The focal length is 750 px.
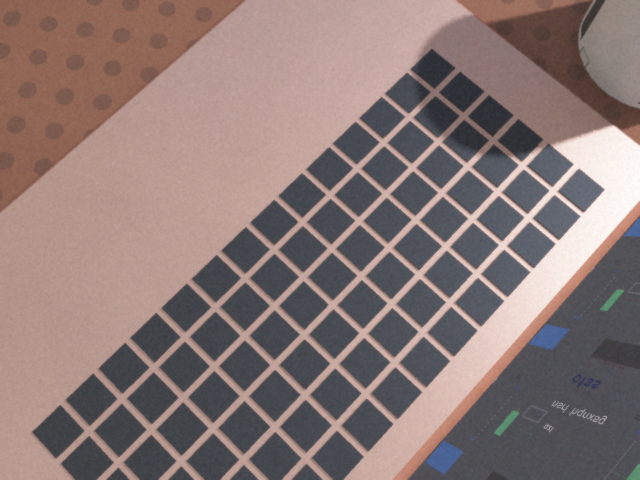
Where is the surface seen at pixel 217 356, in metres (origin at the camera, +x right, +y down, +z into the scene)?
(-0.046, 0.052, 0.336)

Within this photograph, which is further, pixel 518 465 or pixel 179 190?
pixel 179 190

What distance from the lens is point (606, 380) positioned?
0.907 ft

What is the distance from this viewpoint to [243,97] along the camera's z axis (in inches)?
14.80

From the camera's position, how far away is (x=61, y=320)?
342mm

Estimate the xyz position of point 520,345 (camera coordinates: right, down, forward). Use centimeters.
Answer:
(8.9, 4.7, 33.5)

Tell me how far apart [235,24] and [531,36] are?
0.515 feet

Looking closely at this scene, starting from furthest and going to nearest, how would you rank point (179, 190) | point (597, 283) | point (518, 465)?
point (179, 190)
point (597, 283)
point (518, 465)

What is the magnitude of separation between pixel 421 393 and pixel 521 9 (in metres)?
0.216

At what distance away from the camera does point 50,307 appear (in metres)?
0.343

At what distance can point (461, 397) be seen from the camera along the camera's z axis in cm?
33.3

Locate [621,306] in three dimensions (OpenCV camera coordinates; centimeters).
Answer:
(12.2, 2.7, 30.5)

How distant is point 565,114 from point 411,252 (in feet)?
0.352

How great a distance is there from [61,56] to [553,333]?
0.282 meters

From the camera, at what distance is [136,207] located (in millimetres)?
358

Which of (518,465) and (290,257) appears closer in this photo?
(518,465)

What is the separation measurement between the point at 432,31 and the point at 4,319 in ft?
0.825

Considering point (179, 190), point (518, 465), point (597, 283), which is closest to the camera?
point (518, 465)

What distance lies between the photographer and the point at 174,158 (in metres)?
0.366

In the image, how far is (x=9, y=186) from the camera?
373mm

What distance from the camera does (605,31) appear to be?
0.362 meters

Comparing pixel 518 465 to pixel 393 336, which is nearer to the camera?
pixel 518 465

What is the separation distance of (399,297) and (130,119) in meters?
0.158
